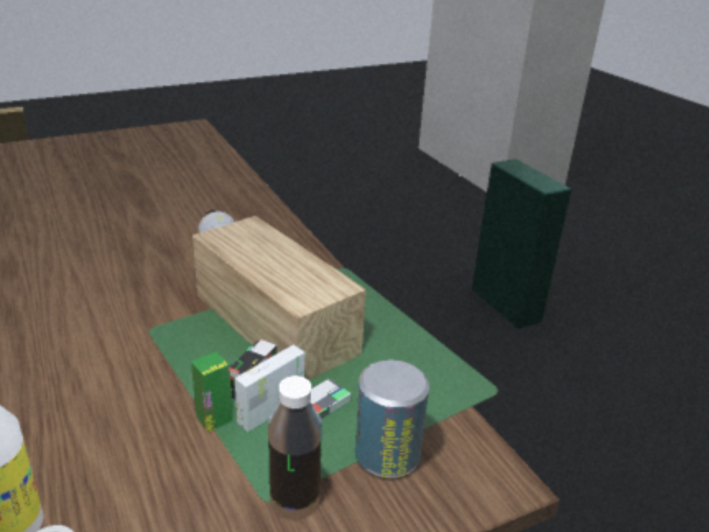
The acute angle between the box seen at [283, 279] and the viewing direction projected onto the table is 42°.
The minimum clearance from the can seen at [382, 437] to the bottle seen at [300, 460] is 5.7 cm.
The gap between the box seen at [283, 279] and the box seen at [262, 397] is 0.6 cm.
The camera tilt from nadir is 59°.
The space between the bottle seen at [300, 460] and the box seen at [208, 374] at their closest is 11.1 cm.
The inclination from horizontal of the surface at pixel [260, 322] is 90°.
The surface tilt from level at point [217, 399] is 90°.
